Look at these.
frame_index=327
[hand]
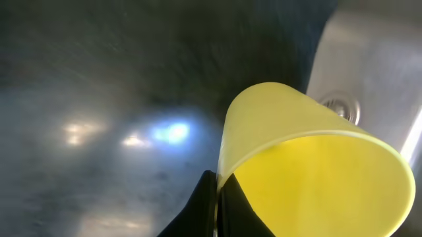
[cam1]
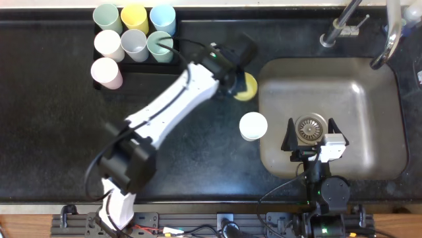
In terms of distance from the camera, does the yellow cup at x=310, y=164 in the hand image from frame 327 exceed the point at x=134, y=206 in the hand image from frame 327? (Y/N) N
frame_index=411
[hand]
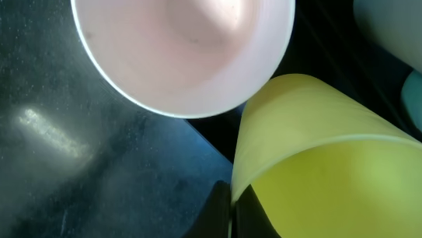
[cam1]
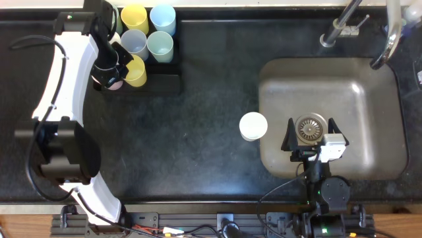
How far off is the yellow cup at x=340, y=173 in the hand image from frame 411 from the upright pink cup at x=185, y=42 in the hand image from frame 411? ~115 mm
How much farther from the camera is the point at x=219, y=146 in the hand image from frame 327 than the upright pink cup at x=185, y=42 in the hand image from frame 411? 23 mm
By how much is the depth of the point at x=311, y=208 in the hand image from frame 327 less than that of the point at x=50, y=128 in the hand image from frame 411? 84 mm
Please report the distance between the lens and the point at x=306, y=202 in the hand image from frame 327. ~123 mm
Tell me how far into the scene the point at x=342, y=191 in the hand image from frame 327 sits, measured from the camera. ~113 mm
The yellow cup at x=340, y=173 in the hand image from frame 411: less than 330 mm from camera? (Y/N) Y
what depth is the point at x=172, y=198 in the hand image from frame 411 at ~226 mm
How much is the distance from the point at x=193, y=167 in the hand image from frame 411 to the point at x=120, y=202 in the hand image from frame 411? ~77 mm
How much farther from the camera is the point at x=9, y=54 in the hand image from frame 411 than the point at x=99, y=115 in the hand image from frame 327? 31 mm
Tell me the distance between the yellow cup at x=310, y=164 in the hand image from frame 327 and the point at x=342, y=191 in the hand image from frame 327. ~26 mm
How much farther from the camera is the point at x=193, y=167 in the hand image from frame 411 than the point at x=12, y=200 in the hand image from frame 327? 60 mm
